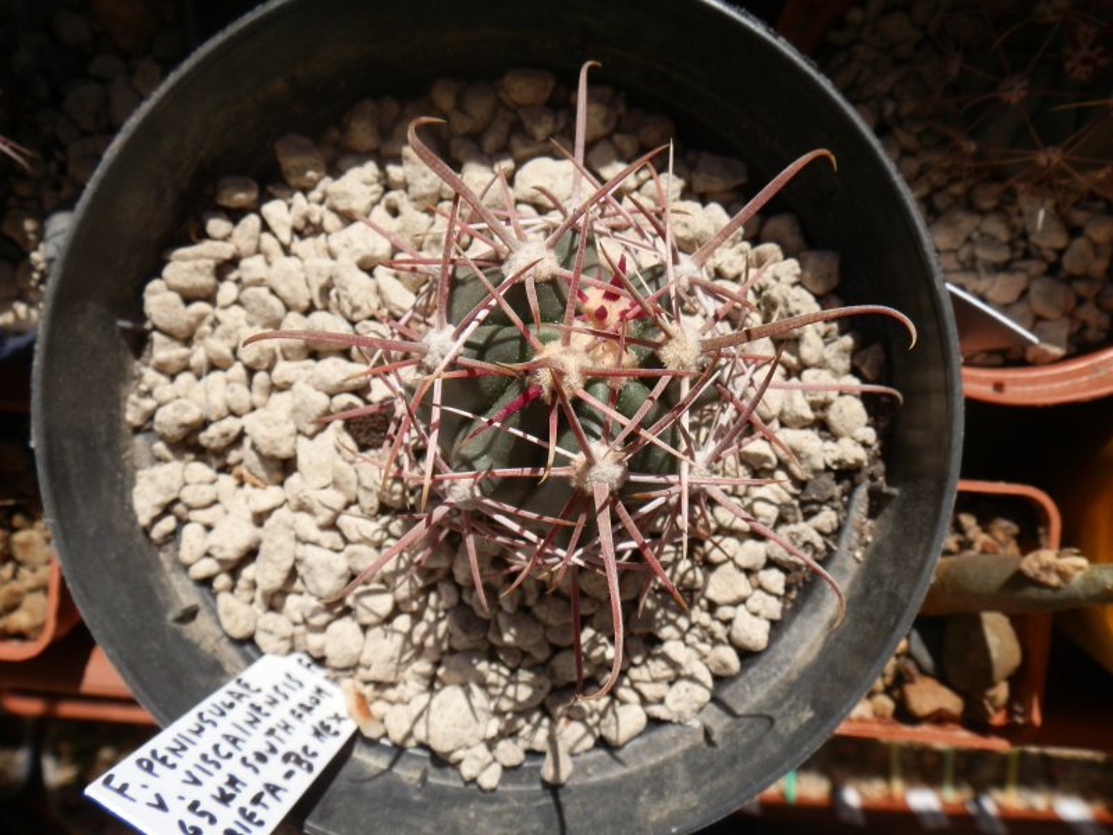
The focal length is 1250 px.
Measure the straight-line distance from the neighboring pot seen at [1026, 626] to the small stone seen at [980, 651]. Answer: 0.9 cm
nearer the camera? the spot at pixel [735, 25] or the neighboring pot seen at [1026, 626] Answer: The spot at pixel [735, 25]
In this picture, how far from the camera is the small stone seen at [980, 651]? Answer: 18.3 cm
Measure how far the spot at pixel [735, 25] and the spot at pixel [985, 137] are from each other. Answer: 4.9 cm
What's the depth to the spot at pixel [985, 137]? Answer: 17.9 cm
